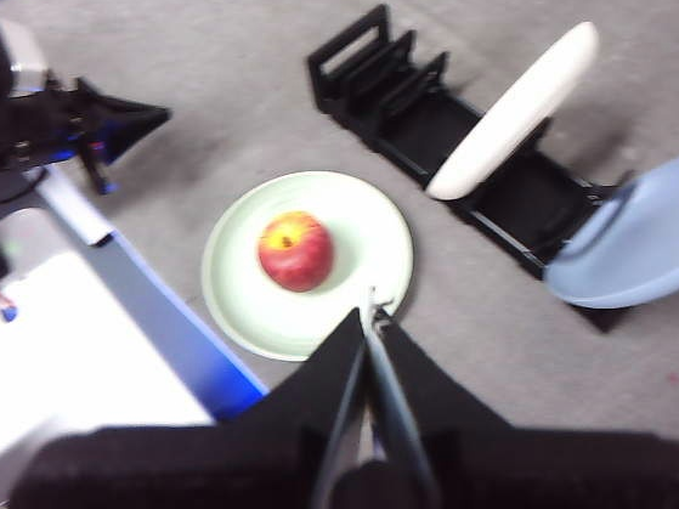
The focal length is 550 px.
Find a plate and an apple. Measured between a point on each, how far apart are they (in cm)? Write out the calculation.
Plate: at (279, 323), depth ≈ 51.5 cm
Apple: at (295, 244), depth ≈ 49.2 cm
Difference across the image ≈ 7.8 cm
Depth difference = 51.5 - 49.2 = 2.3 cm
Straight-line distance = sqrt(difference across the image^2 + depth difference^2) = sqrt(7.8^2 + 2.3^2) = 8.1 cm
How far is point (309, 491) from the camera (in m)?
0.063
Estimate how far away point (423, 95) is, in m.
0.623
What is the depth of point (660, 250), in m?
0.439
